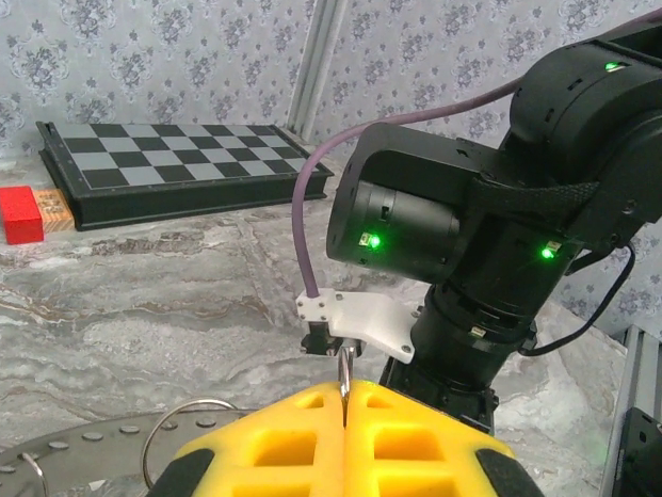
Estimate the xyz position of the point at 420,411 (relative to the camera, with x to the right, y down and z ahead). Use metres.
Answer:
(0.016, 0.029, 0.075)

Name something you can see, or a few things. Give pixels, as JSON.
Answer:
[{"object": "thin metal strip", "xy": [342, 381]}]

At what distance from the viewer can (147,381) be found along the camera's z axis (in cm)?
33.5

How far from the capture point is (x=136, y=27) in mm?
575

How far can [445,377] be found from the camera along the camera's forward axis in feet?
0.788

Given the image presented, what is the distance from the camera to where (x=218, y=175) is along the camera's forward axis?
54.6 cm

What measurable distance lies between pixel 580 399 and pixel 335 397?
498 millimetres

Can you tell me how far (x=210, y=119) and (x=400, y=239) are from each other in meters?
0.658

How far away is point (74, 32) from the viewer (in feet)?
1.713

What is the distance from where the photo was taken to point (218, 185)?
0.531 metres

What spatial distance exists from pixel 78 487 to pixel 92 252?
23.8 centimetres

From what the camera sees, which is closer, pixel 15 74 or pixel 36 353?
pixel 36 353

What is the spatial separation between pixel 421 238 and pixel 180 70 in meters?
0.610

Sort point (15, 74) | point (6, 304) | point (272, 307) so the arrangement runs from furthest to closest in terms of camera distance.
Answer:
point (15, 74)
point (272, 307)
point (6, 304)

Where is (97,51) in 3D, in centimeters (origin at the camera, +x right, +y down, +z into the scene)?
(-31.0, -26.1, 55.4)

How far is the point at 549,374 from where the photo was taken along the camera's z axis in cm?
48.5

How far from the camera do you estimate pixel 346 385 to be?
0.086m

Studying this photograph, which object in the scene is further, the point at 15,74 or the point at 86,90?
the point at 86,90
